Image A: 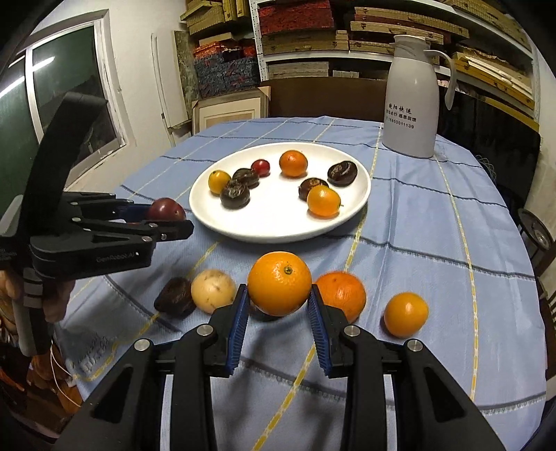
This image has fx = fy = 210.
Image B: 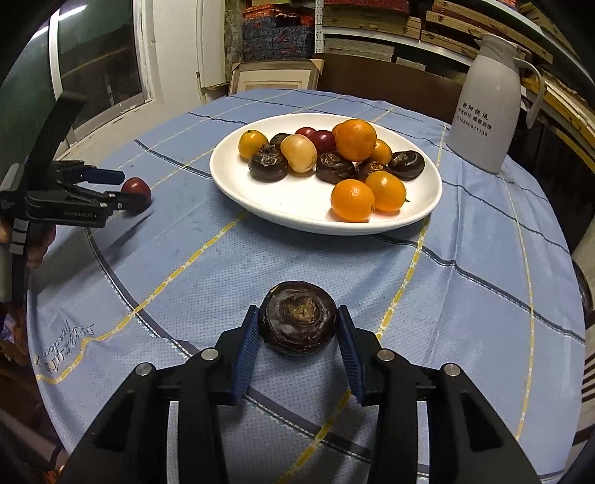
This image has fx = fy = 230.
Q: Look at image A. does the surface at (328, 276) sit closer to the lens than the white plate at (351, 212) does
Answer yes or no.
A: yes
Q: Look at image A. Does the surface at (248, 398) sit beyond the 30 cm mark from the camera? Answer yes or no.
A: no
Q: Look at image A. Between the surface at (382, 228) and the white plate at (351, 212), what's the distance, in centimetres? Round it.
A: Close to 6 cm.
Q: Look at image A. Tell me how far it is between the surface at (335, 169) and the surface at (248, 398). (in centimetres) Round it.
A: Looks like 30 cm.
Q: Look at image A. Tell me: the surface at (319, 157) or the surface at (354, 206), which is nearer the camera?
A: I'd say the surface at (354, 206).
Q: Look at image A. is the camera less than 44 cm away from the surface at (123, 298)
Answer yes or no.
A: yes
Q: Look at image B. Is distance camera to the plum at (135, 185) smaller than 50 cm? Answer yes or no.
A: yes
